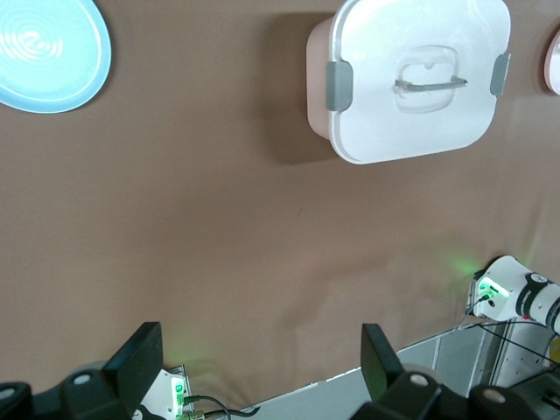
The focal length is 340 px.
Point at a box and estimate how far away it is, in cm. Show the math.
Pixel: (411, 113)
Endpoints: (307, 82), (505, 82)
Size in the image = 505 − 307 = 198 px
Actual size ≈ 33.6 cm
Distance from the camera = focal length × actual size / size in the image = 340 × 33.6 / 198 = 57.7 cm
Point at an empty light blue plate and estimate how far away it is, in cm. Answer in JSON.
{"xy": [48, 52], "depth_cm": 45.6}
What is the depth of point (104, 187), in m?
0.549
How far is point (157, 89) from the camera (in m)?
0.526
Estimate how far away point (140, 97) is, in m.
0.522
